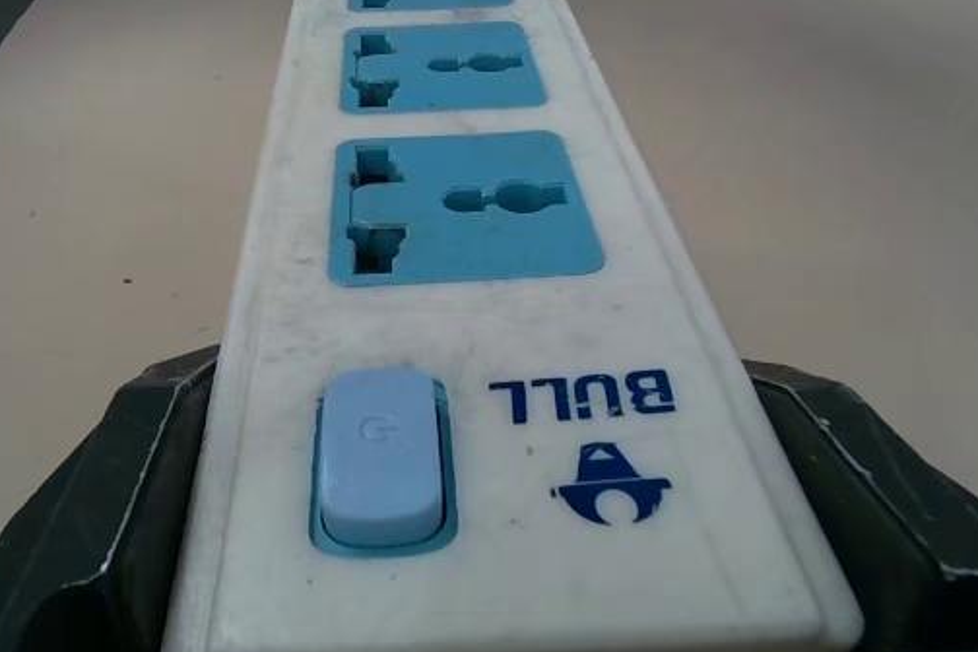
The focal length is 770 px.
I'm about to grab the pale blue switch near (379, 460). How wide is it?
Maybe 10 mm.

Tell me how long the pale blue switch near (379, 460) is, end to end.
16 mm or so.

